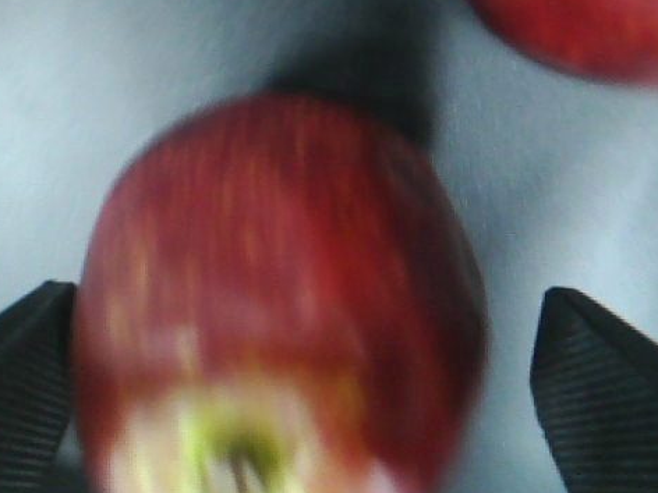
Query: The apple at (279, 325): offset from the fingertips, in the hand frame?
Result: 0.2 inches left; 0.8 inches up; 1.0 inches back
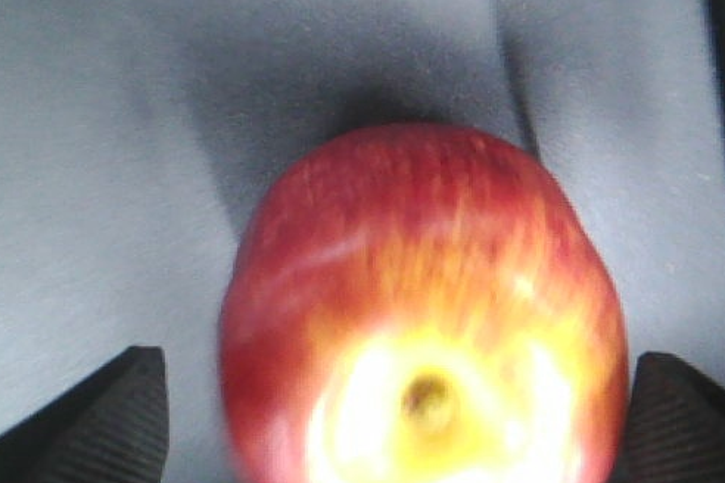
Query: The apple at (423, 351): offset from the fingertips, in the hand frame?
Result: 0.1 inches right; 0.6 inches up; 0.3 inches back
